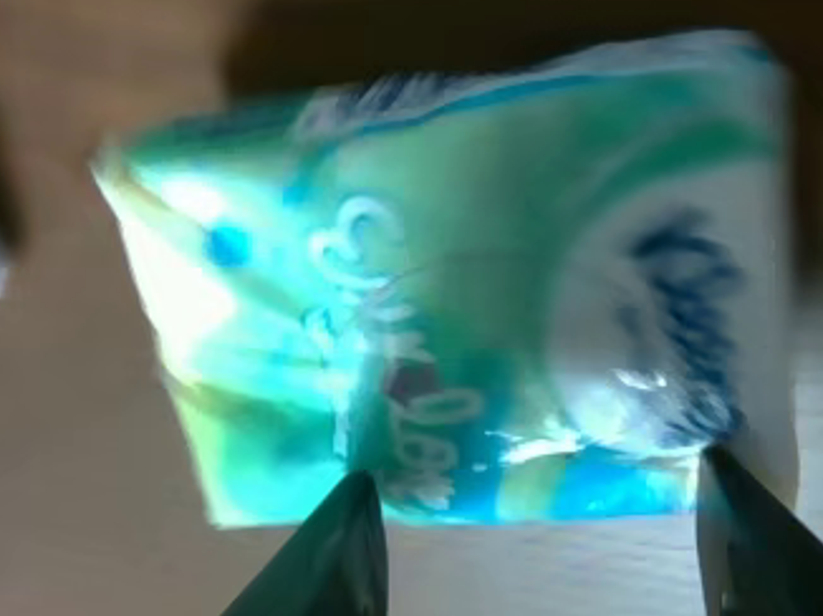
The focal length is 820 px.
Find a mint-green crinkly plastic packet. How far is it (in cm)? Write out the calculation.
Position in the image: (460, 261)
Opposite edges: (160, 343), (788, 257)
Apparent span = √((788 − 160)² + (343 − 257)²) = 634 px
Physical span ≈ 7.4 cm
Distance = focal length × physical span ÷ apparent span = 820 × 7.4 ÷ 634 = 9.6 cm
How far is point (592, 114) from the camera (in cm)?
8.3
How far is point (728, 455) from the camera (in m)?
0.089
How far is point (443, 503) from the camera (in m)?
0.095
